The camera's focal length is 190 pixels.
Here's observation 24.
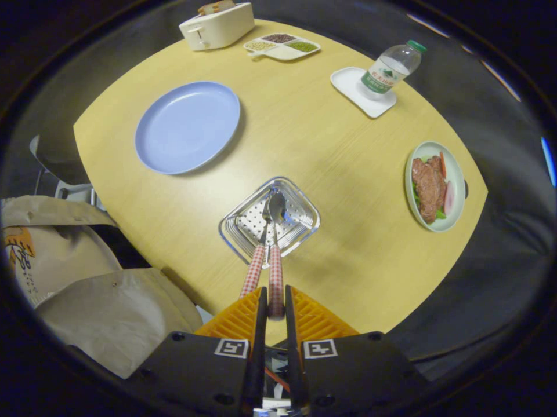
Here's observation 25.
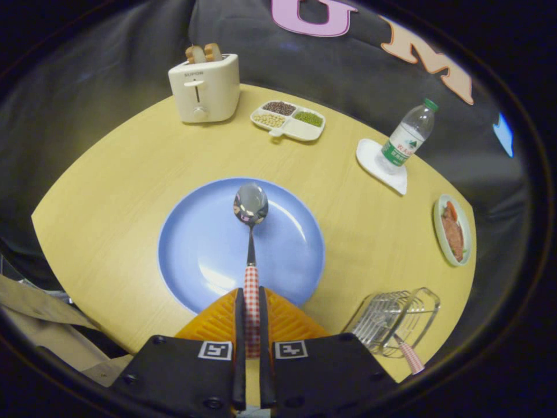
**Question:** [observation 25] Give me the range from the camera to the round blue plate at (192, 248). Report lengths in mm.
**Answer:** 221 millimetres.

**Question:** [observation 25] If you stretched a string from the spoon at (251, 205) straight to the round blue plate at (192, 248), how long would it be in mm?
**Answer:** Roughly 105 millimetres in a straight line.

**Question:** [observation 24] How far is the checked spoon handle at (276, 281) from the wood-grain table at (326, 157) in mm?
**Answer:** Best guess: 253 millimetres.

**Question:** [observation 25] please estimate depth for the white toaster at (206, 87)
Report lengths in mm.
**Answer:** That's 267 millimetres.

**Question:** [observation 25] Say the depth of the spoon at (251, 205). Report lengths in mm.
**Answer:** Roughly 204 millimetres from the viewpoint.

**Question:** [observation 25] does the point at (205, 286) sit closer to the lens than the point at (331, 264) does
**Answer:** Yep

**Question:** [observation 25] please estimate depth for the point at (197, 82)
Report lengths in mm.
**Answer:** The depth is 248 millimetres.

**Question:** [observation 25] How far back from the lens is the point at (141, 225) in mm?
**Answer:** 232 millimetres or so.

